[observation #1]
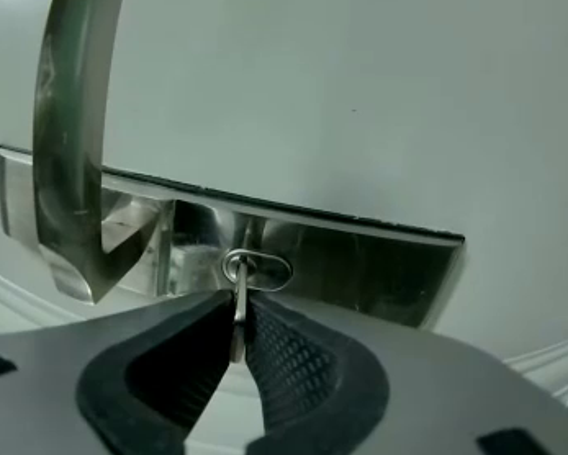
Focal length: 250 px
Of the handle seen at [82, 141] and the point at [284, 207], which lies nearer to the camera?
the handle seen at [82, 141]
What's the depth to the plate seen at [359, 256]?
0.136 metres
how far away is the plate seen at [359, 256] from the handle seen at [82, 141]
0.136 metres
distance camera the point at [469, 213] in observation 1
0.144 metres
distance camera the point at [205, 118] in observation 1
0.111 metres
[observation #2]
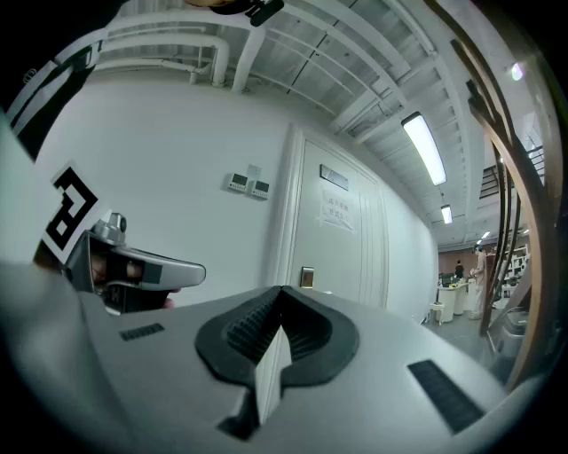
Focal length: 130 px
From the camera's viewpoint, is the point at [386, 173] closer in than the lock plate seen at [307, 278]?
no
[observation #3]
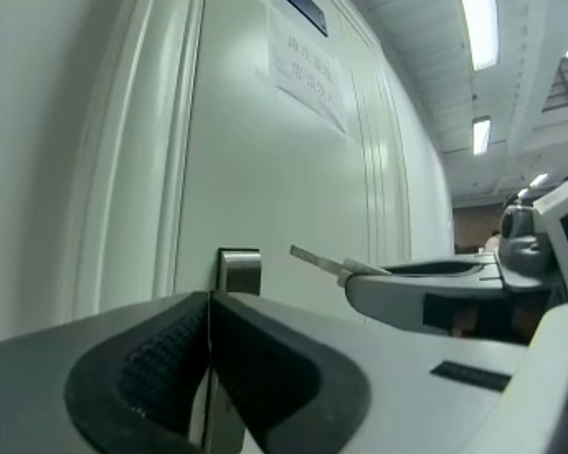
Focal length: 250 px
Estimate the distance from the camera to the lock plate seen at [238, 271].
0.317 metres
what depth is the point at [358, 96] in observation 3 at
0.750 metres
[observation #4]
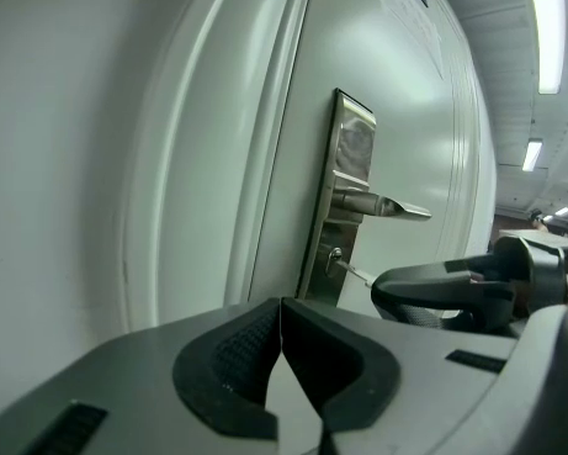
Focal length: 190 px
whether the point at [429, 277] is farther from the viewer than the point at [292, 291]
no
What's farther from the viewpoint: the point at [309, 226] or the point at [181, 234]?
the point at [309, 226]
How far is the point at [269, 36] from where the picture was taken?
0.119 metres
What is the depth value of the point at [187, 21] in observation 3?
0.243 metres
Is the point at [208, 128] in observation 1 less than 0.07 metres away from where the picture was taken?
no
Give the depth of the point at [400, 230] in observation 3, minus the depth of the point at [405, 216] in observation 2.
-0.516 metres
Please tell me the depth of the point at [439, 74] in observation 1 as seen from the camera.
0.110 metres
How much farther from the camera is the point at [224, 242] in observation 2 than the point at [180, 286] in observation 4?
0.399 metres
